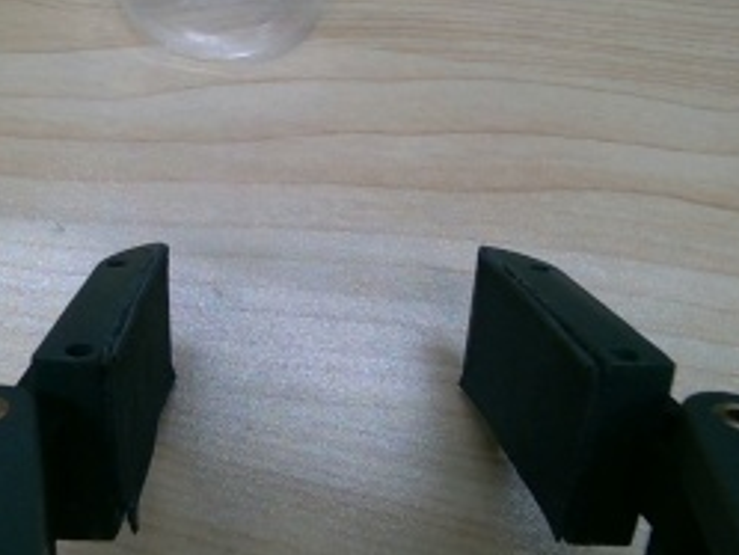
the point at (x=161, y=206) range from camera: 12.2 centimeters
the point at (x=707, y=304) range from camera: 12.9 centimeters
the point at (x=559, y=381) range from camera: 7.5 centimeters
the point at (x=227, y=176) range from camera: 12.7 centimeters
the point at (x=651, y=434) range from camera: 7.2 centimeters
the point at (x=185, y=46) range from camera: 14.3 centimeters
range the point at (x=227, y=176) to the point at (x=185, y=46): 4.0 centimeters
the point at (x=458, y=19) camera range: 16.0 centimeters
